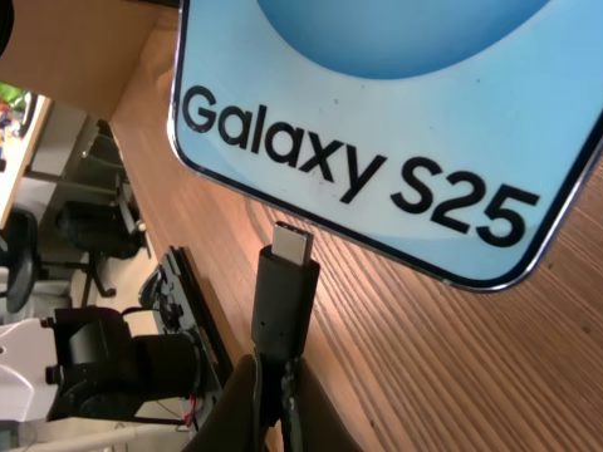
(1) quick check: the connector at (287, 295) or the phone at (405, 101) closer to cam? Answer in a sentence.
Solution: Comparing the connector at (287, 295) and the phone at (405, 101), the smaller distance from the camera belongs to the phone.
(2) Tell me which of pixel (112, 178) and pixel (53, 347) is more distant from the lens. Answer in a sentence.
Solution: In this photo, of pixel (112, 178) and pixel (53, 347), the more distant one is pixel (112, 178).
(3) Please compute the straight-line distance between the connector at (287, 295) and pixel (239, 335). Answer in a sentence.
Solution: Taking depth into account, the connector at (287, 295) and pixel (239, 335) are 13.8 inches apart.
